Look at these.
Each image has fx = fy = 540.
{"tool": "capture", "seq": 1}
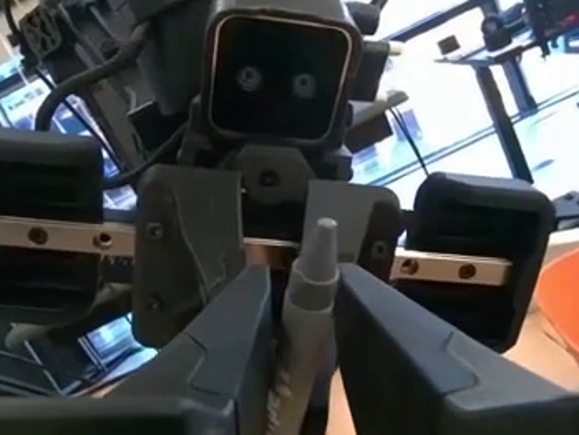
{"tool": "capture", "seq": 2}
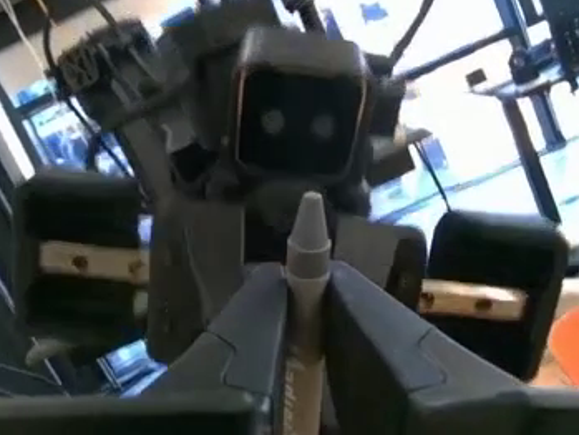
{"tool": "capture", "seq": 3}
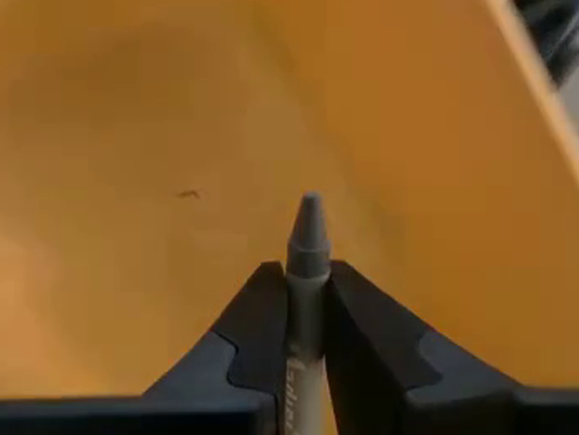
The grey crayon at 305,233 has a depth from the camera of 9.7 centimeters.
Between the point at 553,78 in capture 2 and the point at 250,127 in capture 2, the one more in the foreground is the point at 250,127 in capture 2.
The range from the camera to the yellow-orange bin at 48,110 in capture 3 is 14.6 centimeters.
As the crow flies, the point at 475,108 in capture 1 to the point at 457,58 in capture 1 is 120.9 centimeters.
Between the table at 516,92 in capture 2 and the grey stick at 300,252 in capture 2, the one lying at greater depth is the table.
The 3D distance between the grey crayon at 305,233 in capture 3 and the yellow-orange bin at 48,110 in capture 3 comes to 9.2 centimeters.
